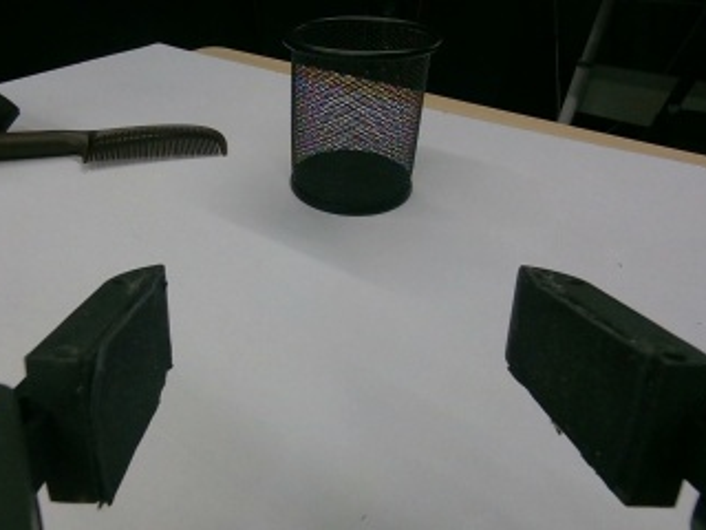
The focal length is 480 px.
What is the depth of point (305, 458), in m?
0.175
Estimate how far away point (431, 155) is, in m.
0.369
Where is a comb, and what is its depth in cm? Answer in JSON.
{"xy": [151, 142], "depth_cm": 36.2}
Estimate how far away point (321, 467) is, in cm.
17.2
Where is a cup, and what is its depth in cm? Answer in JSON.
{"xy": [360, 56], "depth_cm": 24.0}
